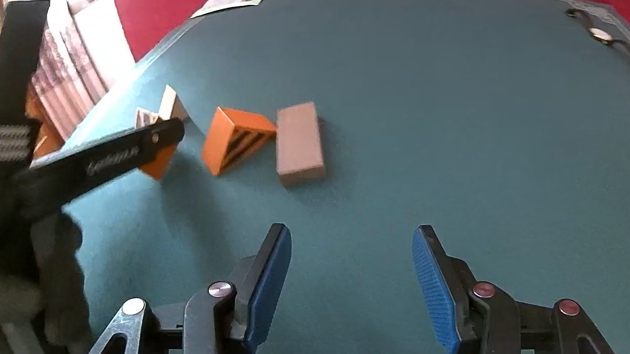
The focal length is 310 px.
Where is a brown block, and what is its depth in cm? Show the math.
Location: (300, 158)
Edges: (276, 147), (320, 140)
Span in pixels = √((320 - 276)² + (147 - 140)²) = 45 px
Physical span ≈ 2.8 cm
Depth = focal length × physical span / span in pixels = 310 × 2.8 / 45 = 19.3 cm
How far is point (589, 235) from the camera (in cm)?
12.6
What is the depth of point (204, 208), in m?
0.176
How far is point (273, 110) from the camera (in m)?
0.235
